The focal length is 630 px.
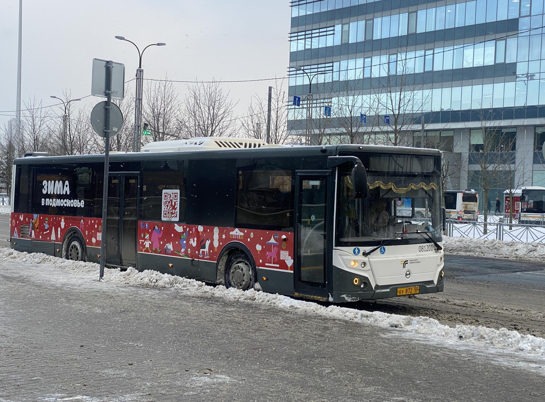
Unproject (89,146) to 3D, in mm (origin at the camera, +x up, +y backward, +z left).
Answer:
(3551, -41406, 12044)

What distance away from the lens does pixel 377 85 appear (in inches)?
2239

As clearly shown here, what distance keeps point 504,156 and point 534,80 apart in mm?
12613

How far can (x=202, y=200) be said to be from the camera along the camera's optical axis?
1180 cm

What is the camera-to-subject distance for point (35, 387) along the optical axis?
5.59 metres

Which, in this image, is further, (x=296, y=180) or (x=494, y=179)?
(x=494, y=179)

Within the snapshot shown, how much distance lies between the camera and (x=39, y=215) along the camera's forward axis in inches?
636

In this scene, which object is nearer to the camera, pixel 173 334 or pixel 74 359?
pixel 74 359

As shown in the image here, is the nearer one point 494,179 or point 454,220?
point 454,220

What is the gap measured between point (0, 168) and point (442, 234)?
51940 millimetres

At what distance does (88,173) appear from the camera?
14633 millimetres

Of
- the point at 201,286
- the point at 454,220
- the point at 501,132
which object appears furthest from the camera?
the point at 501,132

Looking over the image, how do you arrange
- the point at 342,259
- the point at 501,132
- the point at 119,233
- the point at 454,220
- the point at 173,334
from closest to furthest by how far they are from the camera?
the point at 173,334
the point at 342,259
the point at 119,233
the point at 454,220
the point at 501,132

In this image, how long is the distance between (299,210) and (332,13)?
55.6 metres

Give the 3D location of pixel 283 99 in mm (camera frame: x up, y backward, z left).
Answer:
(5393, -33438, -561)

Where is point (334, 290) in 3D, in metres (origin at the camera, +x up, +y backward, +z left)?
(-1.33, -9.39, -0.92)

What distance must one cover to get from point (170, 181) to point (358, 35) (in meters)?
50.5

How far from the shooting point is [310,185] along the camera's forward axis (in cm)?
989

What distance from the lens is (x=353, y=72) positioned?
59188 mm

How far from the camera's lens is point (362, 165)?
9.02 meters

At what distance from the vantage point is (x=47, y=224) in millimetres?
15836

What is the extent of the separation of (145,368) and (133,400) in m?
1.04

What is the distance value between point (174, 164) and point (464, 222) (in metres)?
16.7
